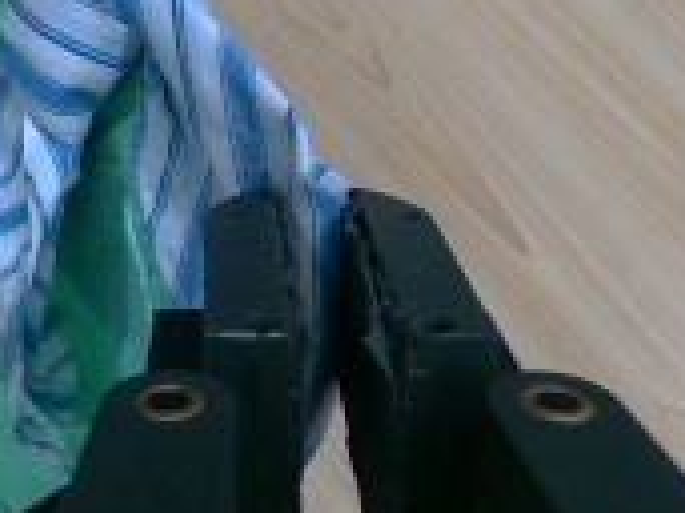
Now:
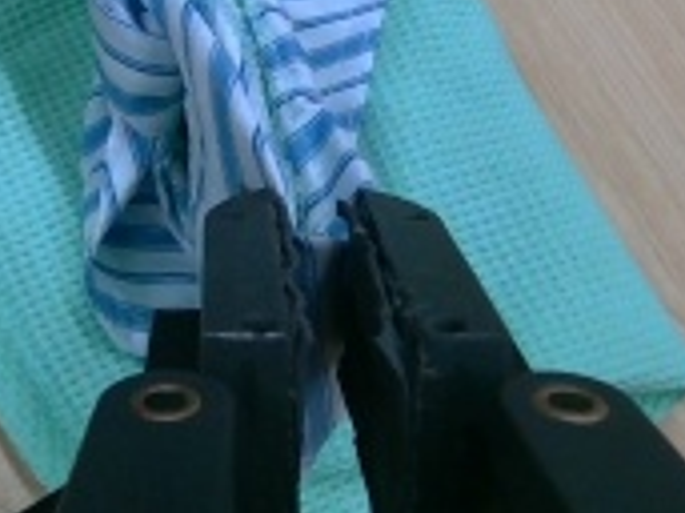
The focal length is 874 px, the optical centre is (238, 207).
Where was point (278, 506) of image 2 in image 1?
on the gripper
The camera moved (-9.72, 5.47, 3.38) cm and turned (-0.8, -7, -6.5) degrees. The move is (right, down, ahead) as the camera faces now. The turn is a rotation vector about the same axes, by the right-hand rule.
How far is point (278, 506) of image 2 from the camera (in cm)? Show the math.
Same point in image 1: it moves with the camera, so can't triangulate
Estimated depth ≈ 7.3 cm
